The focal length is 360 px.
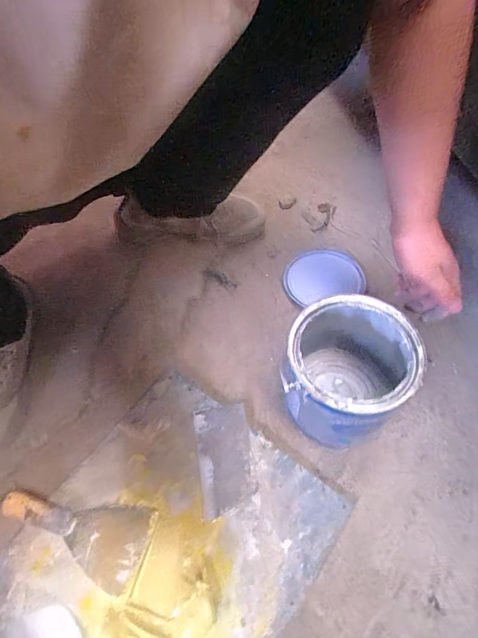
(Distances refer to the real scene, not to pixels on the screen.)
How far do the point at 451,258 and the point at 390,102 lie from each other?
0.621ft

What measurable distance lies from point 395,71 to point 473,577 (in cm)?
58.4

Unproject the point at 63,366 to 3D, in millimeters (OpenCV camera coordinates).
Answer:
(-279, 75, 570)

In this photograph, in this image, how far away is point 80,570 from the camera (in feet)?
1.402

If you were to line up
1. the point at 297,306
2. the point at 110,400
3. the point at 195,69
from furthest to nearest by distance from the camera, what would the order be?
1. the point at 297,306
2. the point at 110,400
3. the point at 195,69

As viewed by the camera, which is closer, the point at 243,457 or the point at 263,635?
the point at 263,635

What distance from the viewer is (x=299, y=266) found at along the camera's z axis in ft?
2.282

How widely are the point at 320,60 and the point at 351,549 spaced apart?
557 mm

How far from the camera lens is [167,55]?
0.246 metres

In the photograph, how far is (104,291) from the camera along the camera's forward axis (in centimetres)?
65.1

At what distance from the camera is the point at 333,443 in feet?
1.591

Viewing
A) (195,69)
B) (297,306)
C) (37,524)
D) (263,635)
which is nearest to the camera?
(195,69)

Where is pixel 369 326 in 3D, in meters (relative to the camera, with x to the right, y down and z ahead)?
(0.191, 0.012, 0.528)

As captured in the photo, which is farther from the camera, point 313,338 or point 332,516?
point 313,338

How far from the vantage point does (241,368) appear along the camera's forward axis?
591 millimetres

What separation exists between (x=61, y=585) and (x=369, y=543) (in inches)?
14.78

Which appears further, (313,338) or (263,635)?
(313,338)

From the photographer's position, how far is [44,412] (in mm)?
532

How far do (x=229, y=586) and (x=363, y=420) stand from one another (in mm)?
250

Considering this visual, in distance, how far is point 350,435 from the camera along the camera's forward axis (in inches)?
17.87

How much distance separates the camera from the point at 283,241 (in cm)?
74.4

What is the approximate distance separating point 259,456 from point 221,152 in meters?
0.428

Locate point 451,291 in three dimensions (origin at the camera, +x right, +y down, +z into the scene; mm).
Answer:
(251, -32, 426)
